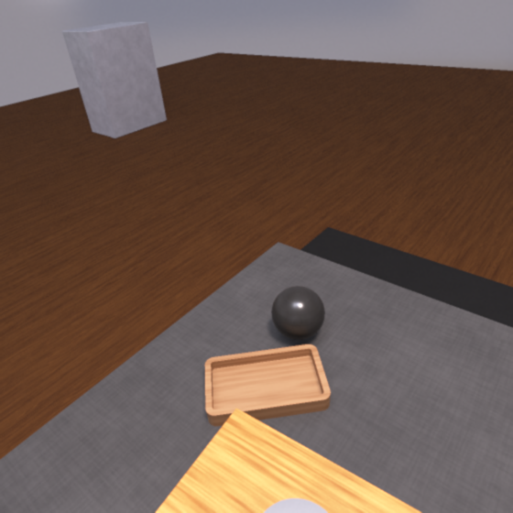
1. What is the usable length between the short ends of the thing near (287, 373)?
7.6 cm
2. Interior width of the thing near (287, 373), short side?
4.1 cm
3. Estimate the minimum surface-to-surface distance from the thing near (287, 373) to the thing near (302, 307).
0.6 cm
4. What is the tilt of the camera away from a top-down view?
55 deg
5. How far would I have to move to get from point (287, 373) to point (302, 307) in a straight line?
5.0 cm
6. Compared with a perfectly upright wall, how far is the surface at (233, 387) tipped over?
90 deg
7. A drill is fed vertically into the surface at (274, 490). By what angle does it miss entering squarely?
0 deg
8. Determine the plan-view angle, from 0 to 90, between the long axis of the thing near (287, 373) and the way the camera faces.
86 deg
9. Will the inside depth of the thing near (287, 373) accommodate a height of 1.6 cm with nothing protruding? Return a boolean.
false
